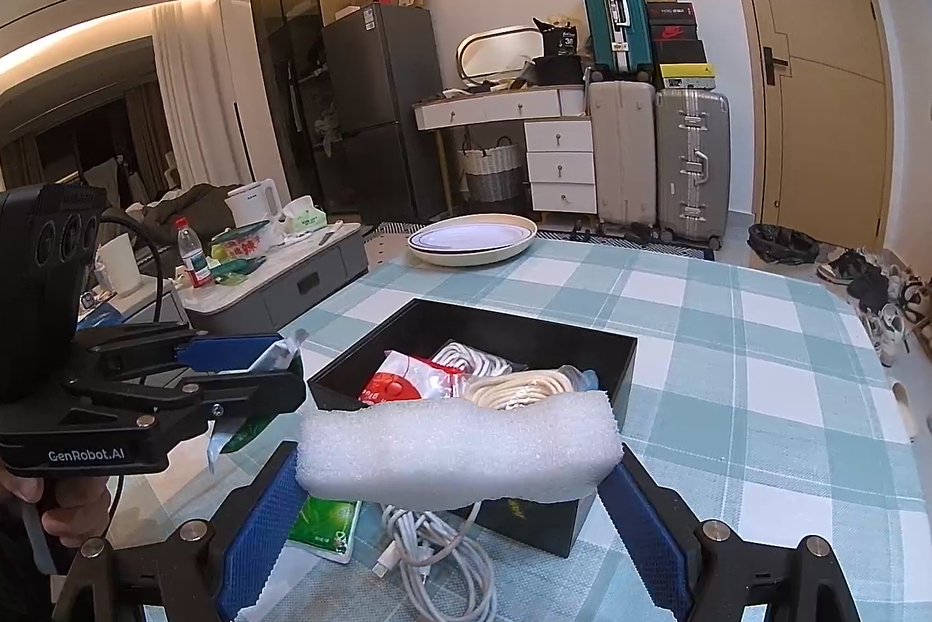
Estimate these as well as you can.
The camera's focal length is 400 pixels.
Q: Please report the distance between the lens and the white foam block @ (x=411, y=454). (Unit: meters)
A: Close to 0.099 m.
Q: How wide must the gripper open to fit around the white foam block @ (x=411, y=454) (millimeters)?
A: It measures about 31 mm.
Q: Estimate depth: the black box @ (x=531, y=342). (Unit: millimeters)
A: I'd say 278 mm.
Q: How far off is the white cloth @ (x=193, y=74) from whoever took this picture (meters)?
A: Estimated at 2.363 m.
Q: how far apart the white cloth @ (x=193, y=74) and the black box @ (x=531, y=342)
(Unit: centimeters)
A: Roughly 393.2 cm.
